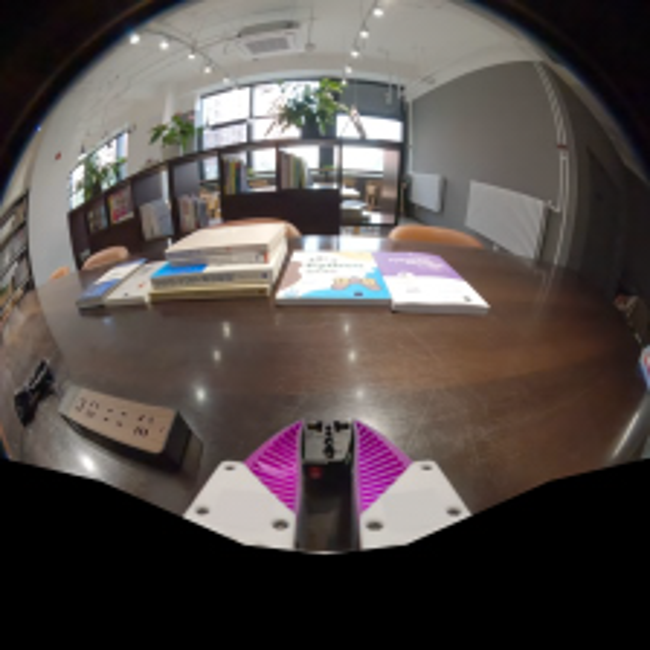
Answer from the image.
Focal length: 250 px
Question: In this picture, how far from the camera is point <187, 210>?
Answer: Approximately 59.2 in.

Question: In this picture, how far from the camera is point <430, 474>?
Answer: Approximately 3.4 in.

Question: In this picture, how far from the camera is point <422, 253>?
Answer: Approximately 24.7 in.

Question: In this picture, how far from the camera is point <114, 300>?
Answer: Approximately 17.1 in.

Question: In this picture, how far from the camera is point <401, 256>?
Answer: Approximately 23.4 in.

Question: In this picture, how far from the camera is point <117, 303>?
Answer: Approximately 17.1 in.

